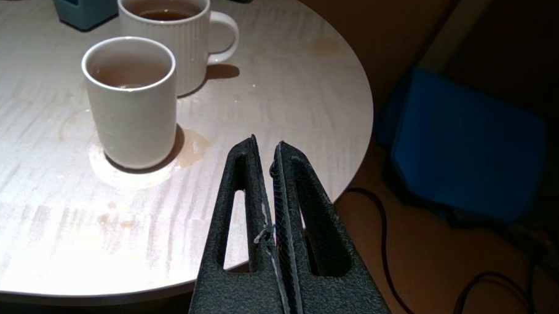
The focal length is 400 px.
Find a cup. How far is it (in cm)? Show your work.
Position in the image: (127, 62)
Edges: (128, 37), (130, 168)
Size in pixels = √((130 − 128)² + (168 − 37)²) = 131 px
Physical size ≈ 11.5 cm
Distance = focal length × physical size / size in pixels = 400 × 11.5 / 131 = 35.1 cm
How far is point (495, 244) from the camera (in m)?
0.726
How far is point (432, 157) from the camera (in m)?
0.754
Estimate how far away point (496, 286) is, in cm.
67.0
